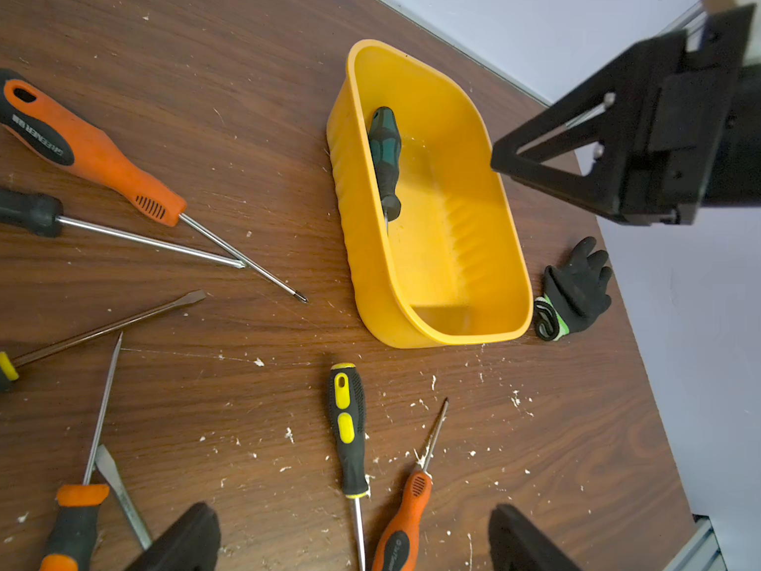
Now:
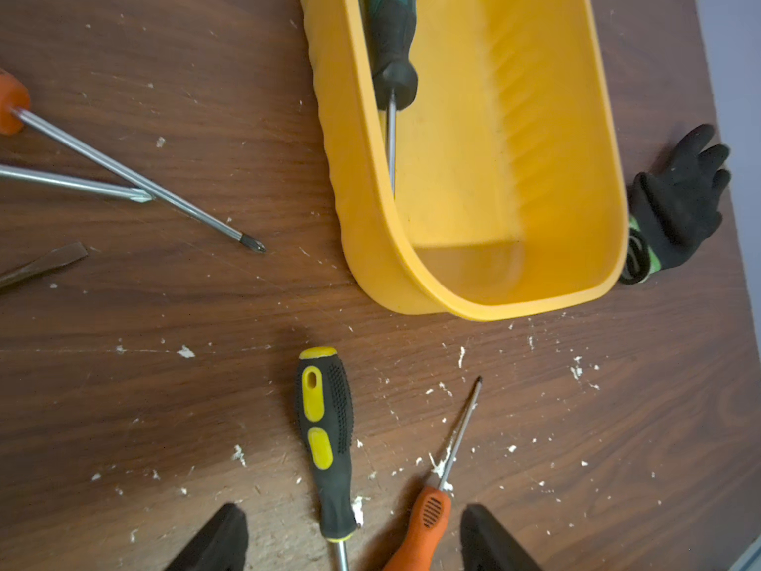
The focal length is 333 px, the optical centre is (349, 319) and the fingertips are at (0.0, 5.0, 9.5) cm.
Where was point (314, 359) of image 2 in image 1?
[342, 368]
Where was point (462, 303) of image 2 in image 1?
[437, 334]
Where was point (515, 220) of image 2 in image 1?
[464, 292]
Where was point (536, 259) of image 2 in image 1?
[479, 316]
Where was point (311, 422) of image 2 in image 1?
[341, 409]
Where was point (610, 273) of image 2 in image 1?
[522, 323]
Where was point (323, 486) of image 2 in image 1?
[347, 456]
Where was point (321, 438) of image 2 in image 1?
[347, 420]
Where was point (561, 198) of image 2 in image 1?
[491, 278]
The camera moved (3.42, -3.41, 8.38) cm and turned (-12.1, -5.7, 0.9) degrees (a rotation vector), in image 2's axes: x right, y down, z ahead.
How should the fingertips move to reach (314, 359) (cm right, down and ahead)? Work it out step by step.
Same point in image 1: (342, 368)
Lens distortion: small
Corrected for the turn = (342, 368) rotated by (12.1, 5.7, -0.9) degrees = (375, 297)
Disparity in y = 297 − 359 = -62 px
Pixels from centre = 297 − 319 = -22 px
Depth = (focal length × move down − pixels from centre × move ahead) / disparity = (333 × (-3.41) − (-22) × 8.38) / (-62) = (-1135.53 − (-184.36)) / (-62) = -951.17 / (-62) = 15.3 cm
Right of the camera ≈ -1.6 cm
Down from the camera ≈ 1.7 cm
Offset = (right, down, depth) − fingertips = (-1.6, 1.7, 15.3) − (0.0, 5.0, 9.5) = (-1.6, -3.3, 5.8) cm
If I closed now, would that point be between the fingertips? no
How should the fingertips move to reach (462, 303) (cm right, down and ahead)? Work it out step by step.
Same point in image 1: (437, 334)
Lens distortion: small, but non-square pixels can throw off triangulation
Depth ≈ 13.2 cm
Right of the camera = (x − centre x) × depth / focal length = (462 − 349) × 13.2 / 333 = 4.5 cm
Down from the camera = (y − centre y) × depth / focal length = (303 − 319) × 13.2 / 333 = -0.6 cm
Offset = (right, down, depth) − fingertips = (4.5, -0.6, 13.2) − (0.0, 5.0, 9.5) = (4.5, -5.6, 3.7) cm
If I closed now, would that point be between the fingertips? no
